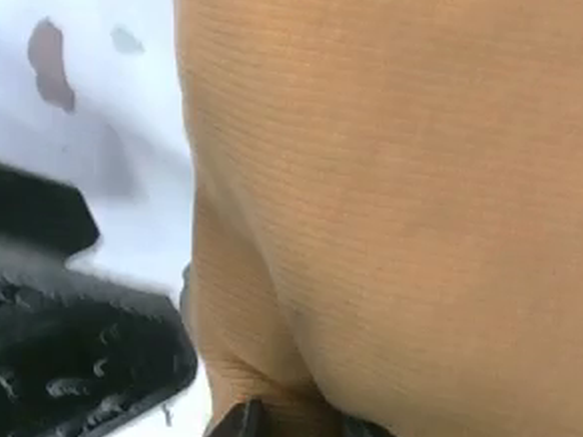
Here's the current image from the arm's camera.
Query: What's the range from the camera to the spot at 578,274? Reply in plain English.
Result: I'd say 11.4 centimeters.
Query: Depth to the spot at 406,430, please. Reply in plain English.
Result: Approximately 12.9 centimeters.
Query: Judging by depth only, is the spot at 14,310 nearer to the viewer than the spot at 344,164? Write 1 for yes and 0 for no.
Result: 1
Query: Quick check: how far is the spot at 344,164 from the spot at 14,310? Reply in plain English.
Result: approx 5.7 centimeters
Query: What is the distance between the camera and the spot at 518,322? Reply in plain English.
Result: Looks like 11.8 centimeters.
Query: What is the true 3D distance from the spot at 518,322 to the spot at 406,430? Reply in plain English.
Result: About 2.7 centimeters apart.
